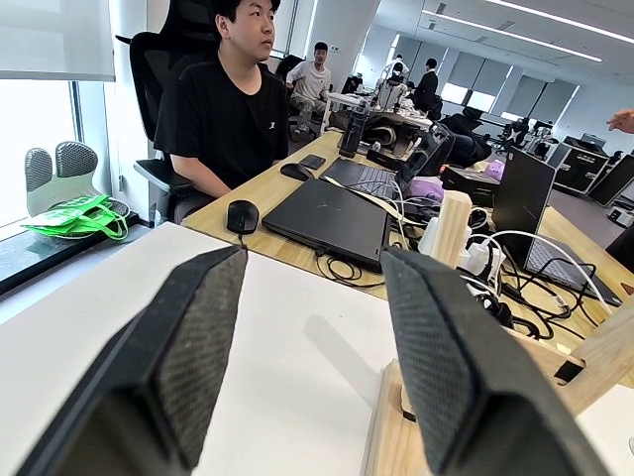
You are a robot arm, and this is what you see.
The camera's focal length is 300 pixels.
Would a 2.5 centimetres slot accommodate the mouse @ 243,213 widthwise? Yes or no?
No.
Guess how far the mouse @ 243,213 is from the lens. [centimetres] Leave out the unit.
56.3
